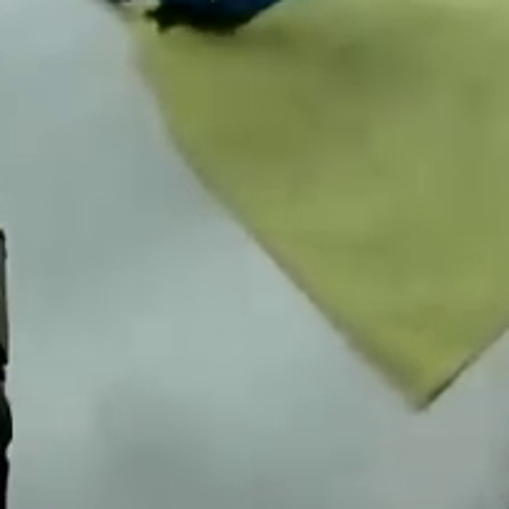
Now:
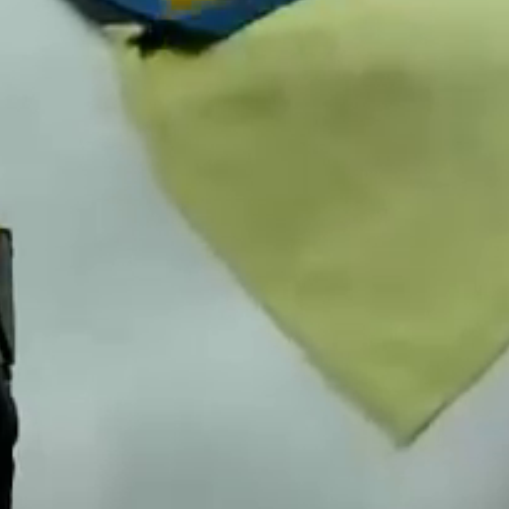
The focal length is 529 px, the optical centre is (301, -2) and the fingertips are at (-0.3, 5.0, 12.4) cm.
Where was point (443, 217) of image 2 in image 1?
[457, 187]
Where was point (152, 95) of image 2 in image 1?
[171, 69]
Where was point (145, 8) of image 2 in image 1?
out of view
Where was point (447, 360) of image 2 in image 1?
[464, 323]
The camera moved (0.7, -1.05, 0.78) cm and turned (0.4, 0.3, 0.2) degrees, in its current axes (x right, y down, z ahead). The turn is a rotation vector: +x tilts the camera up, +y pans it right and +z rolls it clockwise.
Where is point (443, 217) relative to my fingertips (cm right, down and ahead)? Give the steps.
Match in image 1: (457, 187)
Lens distortion: too large to triangulate
Estimated depth ≈ 21.7 cm
Right of the camera ≈ 6.4 cm
Down from the camera ≈ 9.8 cm
From the fingertips = (right, down, depth) - fingertips = (6.4, 9.8, 21.7) - (-0.3, 5.0, 12.4) = (6.7, 4.8, 9.3) cm
Is that point where the fingertips would close? no
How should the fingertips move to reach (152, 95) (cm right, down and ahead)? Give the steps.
Match in image 1: (171, 69)
Lens distortion: too large to triangulate
Estimated depth ≈ 26.9 cm
Right of the camera ≈ -7.9 cm
Down from the camera ≈ 5.1 cm
From the fingertips = (right, down, depth) - fingertips = (-7.9, 5.1, 26.9) - (-0.3, 5.0, 12.4) = (-7.6, 0.1, 14.5) cm
Is that point where the fingertips would close? no
